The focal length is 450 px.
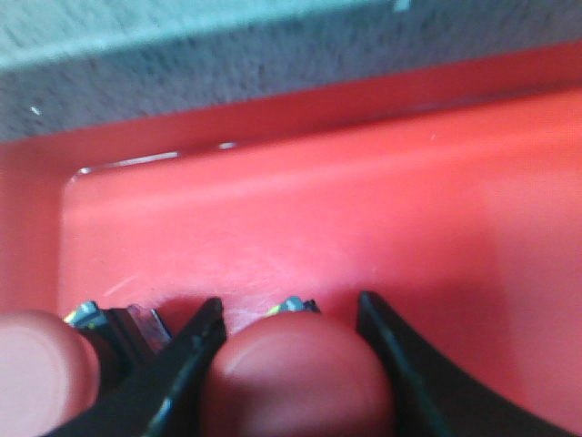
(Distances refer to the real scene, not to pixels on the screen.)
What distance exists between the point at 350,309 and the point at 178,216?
8.2cm

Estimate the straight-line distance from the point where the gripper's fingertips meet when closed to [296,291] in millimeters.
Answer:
63

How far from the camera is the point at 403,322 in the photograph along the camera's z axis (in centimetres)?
9.6

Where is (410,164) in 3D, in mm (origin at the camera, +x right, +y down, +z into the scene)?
(51, -18, 188)

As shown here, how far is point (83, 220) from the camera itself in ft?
0.653

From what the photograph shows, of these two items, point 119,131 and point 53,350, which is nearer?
point 53,350

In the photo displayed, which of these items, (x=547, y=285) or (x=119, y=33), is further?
(x=547, y=285)

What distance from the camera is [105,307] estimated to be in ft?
0.612

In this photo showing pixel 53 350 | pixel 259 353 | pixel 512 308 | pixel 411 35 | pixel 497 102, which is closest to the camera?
pixel 259 353

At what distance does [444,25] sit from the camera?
0.417ft

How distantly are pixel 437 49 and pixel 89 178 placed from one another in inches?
6.07

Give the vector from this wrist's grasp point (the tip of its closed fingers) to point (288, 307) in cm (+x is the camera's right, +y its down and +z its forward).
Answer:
(-0.3, 0.5, 5.1)

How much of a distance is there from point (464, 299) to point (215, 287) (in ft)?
0.320

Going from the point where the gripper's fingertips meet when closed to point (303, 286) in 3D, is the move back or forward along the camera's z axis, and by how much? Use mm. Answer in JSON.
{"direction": "forward", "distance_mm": 63}

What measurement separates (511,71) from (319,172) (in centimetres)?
8.2

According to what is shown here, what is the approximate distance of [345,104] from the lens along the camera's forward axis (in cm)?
17.5

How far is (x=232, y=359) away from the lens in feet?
0.279

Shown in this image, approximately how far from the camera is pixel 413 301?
0.568ft

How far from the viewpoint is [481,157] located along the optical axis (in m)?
0.186

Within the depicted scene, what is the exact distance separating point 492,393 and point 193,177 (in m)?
0.152

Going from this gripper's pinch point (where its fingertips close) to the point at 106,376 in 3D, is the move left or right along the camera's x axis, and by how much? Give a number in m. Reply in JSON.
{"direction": "left", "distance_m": 0.053}

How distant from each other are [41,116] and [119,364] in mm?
82

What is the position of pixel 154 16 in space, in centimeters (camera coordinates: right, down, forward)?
(-3.3, -4.7, 11.0)

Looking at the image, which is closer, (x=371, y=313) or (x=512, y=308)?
(x=371, y=313)

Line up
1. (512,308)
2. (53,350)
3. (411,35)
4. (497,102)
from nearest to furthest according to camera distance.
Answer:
(53,350)
(411,35)
(512,308)
(497,102)

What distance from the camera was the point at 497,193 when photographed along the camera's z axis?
0.181 metres

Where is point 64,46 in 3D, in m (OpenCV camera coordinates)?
(-0.056, -0.040, 0.113)
